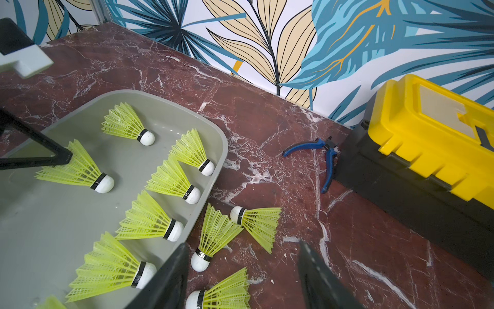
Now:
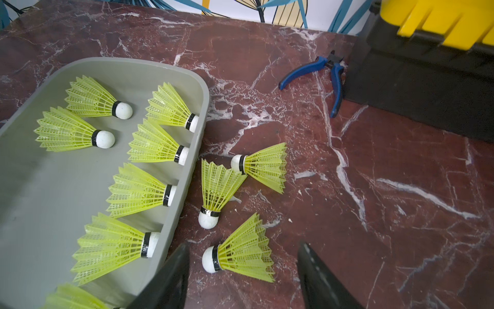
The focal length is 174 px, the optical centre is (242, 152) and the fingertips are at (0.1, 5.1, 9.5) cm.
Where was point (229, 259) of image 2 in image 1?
[213, 308]
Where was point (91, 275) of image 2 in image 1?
[83, 294]
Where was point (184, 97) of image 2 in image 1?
[204, 143]
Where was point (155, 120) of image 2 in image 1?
[176, 157]
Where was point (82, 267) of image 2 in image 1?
[79, 284]
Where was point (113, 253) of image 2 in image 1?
[109, 276]
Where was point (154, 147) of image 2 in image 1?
[170, 182]
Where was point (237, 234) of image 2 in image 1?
[225, 284]
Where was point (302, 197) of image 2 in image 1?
[286, 261]
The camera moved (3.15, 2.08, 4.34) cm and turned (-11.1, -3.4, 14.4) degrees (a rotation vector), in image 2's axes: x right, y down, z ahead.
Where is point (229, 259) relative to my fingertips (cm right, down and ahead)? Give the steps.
Match in image 1: (213, 308)
Lens distortion: small, but non-square pixels can throw off triangulation
Estimated depth ≈ 19.2 cm
Right of the camera ≈ -1.5 cm
Down from the camera ≈ 11.0 cm
From the fingertips = (right, down, depth) − fingertips = (-1.5, 11.0, 19.2) − (0.1, 5.1, 9.5) = (-1.6, 5.9, 9.7) cm
Between the fingers? no
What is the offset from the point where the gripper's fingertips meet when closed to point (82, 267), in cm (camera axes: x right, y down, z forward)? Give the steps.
Match in image 1: (79, 284)
Lens distortion: small
Without the rotation = (79, 284) rotated by (11.1, 3.4, -14.4) degrees = (143, 261)
Shift in x = 143 − 82 = 61 px
Pixels from centre = 143 − 242 = -99 px
Depth = (focal length × move right − pixels from centre × move ahead) / shift = (174 × 3.15 − (-99) × 4.34) / 61 = (548.1 − (-429.66)) / 61 = 977.76 / 61 = 16.0 cm
Right of the camera ≈ -14.8 cm
Down from the camera ≈ 10.0 cm
From the fingertips = (right, down, depth) − fingertips = (-14.8, 10.0, 16.0) − (0.1, 5.1, 9.5) = (-14.9, 4.9, 6.5) cm
Between the fingers? no
